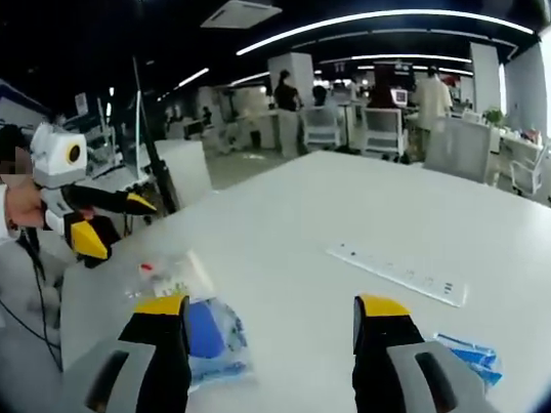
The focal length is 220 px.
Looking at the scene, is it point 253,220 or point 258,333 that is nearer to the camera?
point 258,333

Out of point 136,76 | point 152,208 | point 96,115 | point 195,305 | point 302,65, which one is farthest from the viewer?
point 302,65

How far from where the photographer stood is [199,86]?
4.609m

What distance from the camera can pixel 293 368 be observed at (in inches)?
8.49

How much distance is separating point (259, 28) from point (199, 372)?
4.911 m

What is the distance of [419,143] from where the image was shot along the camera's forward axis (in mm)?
2153

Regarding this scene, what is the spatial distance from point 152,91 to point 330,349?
5.546m

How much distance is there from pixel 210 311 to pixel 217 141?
480.9 centimetres

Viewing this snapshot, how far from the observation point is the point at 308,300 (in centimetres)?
31.3

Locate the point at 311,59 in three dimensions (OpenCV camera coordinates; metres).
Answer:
(1.016, -3.889, 4.781)

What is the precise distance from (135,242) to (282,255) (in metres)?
0.412

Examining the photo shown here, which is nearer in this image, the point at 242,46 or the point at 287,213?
the point at 287,213

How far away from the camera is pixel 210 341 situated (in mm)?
241

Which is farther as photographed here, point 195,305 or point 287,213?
point 287,213

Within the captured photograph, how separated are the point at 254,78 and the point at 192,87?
1675 mm

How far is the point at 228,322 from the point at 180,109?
541.3 centimetres

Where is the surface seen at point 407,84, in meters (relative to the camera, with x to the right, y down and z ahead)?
(1.889, -1.697, 2.295)

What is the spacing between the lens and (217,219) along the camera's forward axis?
1.890 feet

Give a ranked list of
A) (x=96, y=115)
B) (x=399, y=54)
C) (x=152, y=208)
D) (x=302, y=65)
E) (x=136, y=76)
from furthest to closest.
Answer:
(x=302, y=65) > (x=399, y=54) > (x=96, y=115) > (x=136, y=76) > (x=152, y=208)

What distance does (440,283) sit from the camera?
0.275 metres

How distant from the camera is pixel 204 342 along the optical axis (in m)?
0.239

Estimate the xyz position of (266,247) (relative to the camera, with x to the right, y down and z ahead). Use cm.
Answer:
(-1.8, 8.5, 44.6)

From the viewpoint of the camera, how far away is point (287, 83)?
3.096 m
